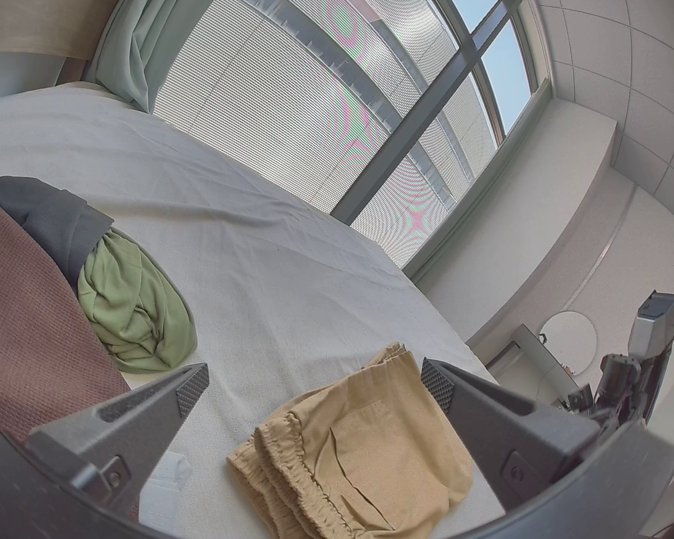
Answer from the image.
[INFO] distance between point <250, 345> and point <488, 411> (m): 0.25
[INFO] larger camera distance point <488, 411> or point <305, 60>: point <305, 60>
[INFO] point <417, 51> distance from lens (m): 1.04
